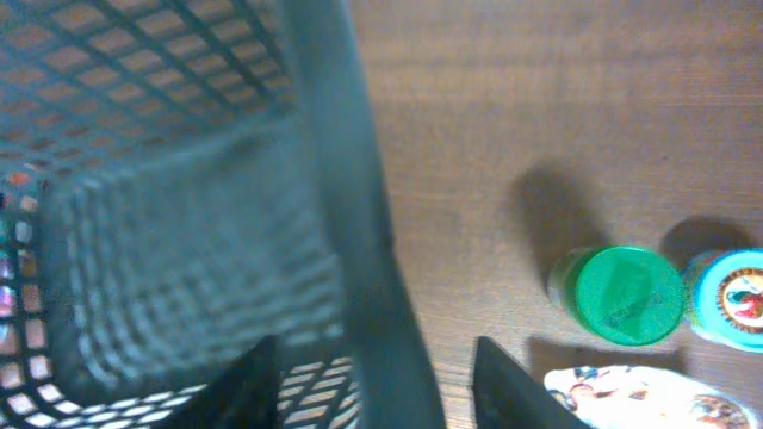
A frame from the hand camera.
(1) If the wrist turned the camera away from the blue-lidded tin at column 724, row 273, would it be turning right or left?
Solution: Left.
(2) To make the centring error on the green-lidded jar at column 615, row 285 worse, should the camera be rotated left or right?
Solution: Left.
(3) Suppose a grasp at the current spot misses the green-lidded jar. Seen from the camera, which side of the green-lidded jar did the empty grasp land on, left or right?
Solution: Left.
